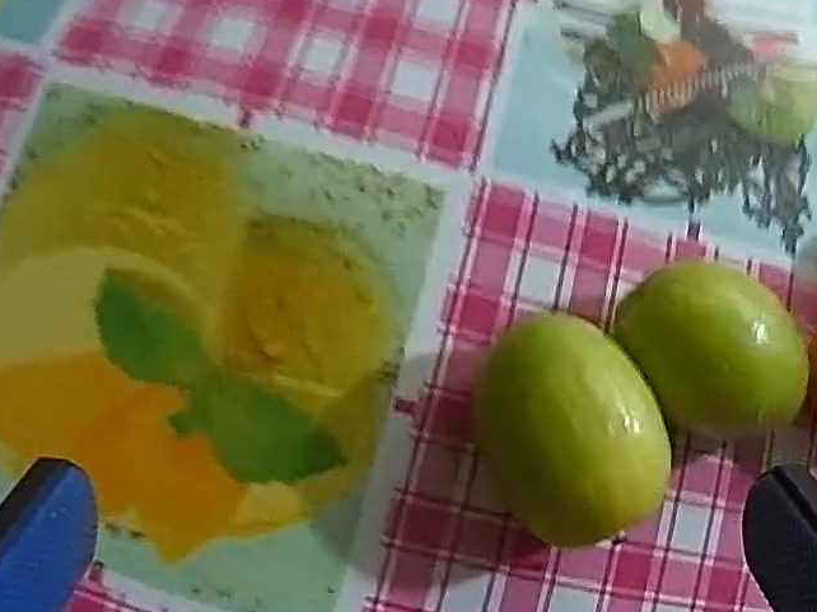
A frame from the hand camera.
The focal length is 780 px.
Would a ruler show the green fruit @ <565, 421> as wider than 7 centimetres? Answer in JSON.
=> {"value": false}
